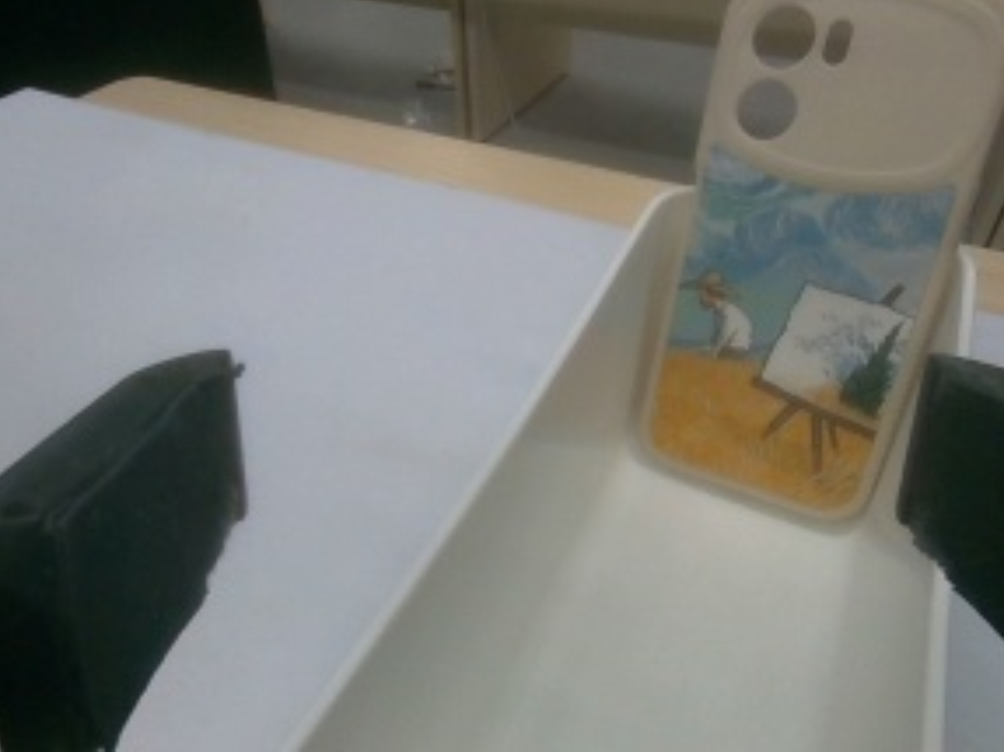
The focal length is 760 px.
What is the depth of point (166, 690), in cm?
22.6
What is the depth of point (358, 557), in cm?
26.3
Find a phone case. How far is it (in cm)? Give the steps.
Location: (869, 61)
Opposite edges: (699, 187), (949, 265)
Size in pixels = √((949 - 699)² + (265 - 187)²) = 262 px
Physical size ≈ 7.7 cm
Depth = focal length × physical size / size in pixels = 760 × 7.7 / 262 = 22.3 cm
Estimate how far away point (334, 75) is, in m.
2.337
